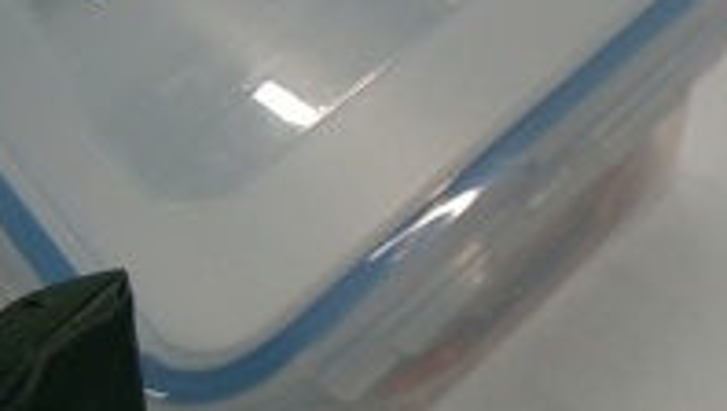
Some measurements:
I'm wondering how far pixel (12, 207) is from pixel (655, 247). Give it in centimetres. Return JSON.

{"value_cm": 13}

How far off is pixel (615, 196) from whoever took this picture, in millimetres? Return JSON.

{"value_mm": 180}

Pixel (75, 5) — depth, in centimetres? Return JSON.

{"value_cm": 15}

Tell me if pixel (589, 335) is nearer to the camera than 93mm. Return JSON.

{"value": false}

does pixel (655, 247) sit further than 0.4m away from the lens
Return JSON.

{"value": false}

